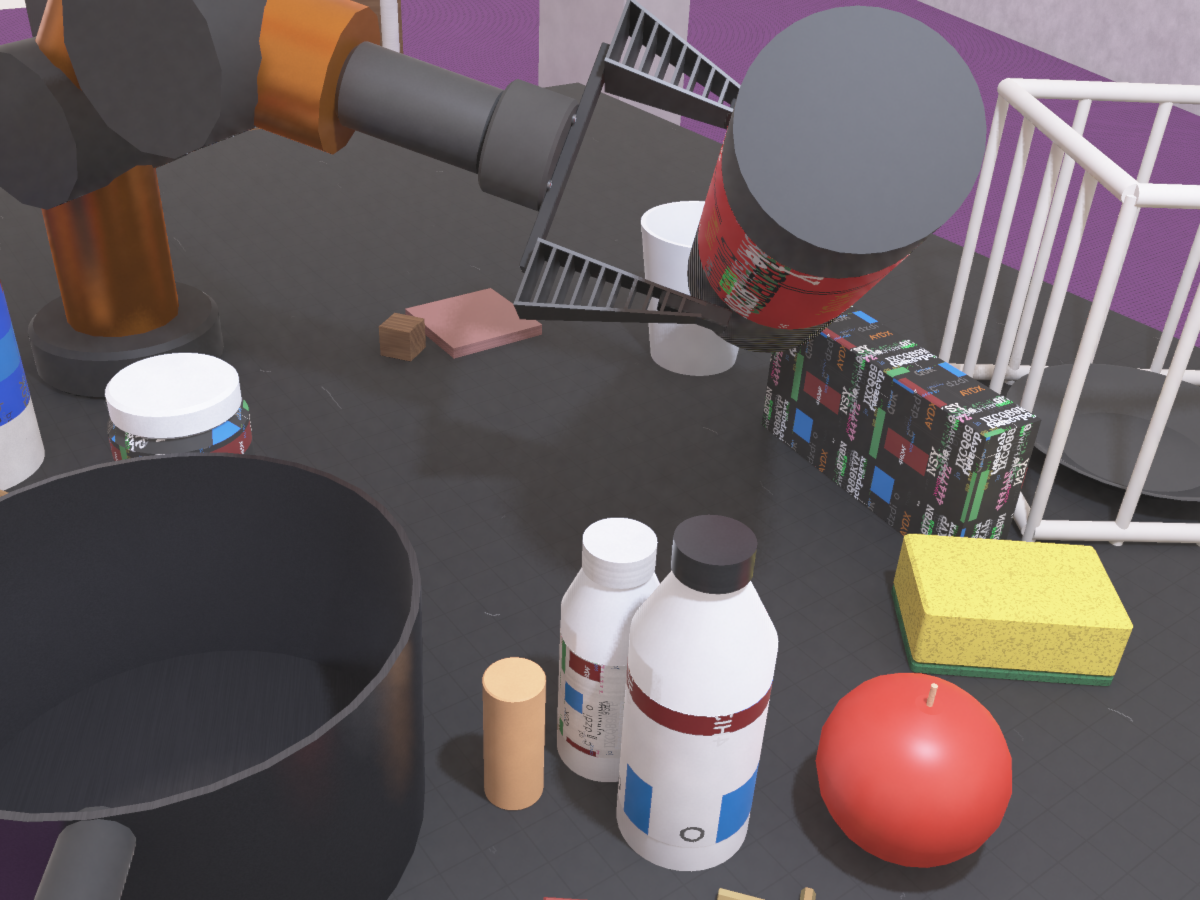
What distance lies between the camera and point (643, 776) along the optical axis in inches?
17.62

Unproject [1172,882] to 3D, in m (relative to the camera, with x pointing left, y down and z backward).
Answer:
(-0.236, 0.178, -0.471)

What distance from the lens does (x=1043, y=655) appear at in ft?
1.831

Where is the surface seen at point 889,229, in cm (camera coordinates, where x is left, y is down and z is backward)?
(-10.0, -7.6, -39.5)

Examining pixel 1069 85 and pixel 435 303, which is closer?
pixel 1069 85

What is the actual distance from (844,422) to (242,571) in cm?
35.8

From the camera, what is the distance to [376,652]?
20.44 inches

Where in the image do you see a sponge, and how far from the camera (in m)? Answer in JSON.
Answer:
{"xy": [1008, 610], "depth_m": 0.551}

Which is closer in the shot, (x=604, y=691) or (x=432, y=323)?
(x=604, y=691)

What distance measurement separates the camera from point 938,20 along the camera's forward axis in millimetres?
4837

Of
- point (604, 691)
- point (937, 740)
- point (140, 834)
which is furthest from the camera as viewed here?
point (604, 691)

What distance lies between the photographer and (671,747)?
0.430 meters

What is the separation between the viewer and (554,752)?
51.6cm

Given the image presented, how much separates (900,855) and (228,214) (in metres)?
0.835

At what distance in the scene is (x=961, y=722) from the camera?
446mm

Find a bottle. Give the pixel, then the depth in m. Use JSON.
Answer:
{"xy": [601, 643], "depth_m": 0.460}

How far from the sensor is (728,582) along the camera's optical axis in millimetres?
402

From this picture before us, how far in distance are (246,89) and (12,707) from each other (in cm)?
29.5

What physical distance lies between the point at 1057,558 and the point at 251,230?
73.2 cm
